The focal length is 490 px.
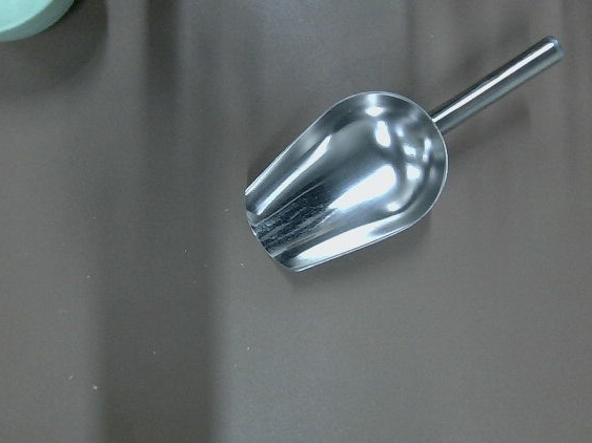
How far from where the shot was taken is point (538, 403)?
14.38 inches

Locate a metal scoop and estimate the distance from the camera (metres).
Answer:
(351, 180), 0.341 metres

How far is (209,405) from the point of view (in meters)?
0.36

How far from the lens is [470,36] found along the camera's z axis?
368 mm

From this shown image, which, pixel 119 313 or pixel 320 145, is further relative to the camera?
pixel 119 313

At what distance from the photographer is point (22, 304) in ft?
1.19

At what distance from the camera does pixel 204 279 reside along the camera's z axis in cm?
36.5

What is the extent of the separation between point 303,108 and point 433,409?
0.814 feet

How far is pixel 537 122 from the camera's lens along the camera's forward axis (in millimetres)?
367

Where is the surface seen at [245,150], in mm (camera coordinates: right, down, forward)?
(-38, -53, 366)

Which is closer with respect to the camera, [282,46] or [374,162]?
[374,162]

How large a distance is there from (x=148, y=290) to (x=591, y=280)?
0.33m

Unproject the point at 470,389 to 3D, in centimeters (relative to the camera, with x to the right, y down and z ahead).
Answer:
(13.2, 12.7, 36.5)

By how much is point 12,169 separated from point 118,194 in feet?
0.27

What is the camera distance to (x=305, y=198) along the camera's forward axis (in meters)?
0.34

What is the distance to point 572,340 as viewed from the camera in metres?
0.37

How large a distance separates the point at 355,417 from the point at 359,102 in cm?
23.2
